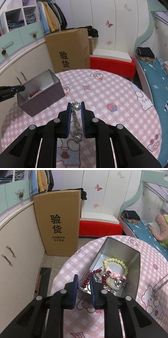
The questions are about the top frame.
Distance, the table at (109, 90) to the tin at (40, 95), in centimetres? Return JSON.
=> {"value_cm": 21.6}
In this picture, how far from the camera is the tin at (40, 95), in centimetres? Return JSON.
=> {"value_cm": 19.2}
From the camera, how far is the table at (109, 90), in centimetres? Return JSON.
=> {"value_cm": 26.4}
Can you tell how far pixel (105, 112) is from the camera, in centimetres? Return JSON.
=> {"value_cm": 20.8}
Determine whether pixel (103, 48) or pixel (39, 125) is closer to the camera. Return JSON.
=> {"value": "pixel (39, 125)"}
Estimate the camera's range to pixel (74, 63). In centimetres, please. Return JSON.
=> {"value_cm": 92.3}
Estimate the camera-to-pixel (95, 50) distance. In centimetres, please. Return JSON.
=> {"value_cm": 132.8}
